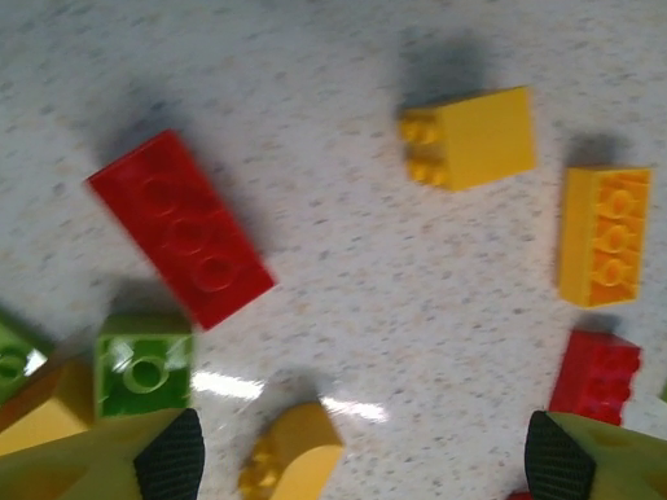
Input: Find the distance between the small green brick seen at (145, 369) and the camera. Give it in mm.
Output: 179 mm
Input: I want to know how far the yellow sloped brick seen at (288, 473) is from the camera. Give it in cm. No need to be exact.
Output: 19 cm
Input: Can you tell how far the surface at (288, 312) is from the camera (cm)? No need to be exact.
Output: 21 cm
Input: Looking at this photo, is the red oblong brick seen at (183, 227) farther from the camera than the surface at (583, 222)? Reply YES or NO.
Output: NO
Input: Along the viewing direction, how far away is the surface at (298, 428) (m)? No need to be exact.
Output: 0.21 m
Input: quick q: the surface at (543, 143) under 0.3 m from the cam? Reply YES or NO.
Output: YES
